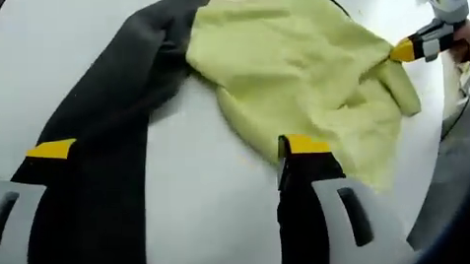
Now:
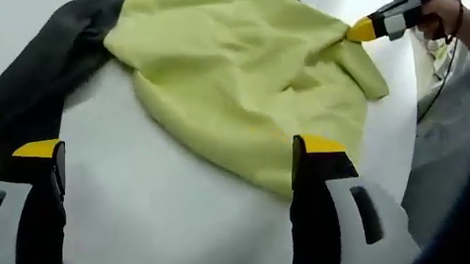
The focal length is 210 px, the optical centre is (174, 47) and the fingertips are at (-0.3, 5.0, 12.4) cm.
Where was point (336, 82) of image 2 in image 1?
[380, 99]
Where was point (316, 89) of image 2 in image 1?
[364, 106]
